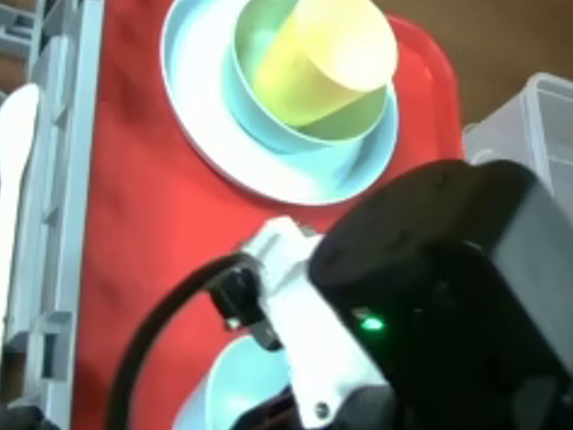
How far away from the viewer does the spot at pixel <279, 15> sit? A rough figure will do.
53 cm
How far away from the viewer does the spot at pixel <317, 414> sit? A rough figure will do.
29 cm
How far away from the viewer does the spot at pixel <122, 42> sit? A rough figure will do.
52 cm
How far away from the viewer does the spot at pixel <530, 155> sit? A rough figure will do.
55 cm
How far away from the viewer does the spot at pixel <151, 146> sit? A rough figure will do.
51 cm
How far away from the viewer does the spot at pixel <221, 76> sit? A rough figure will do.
54 cm
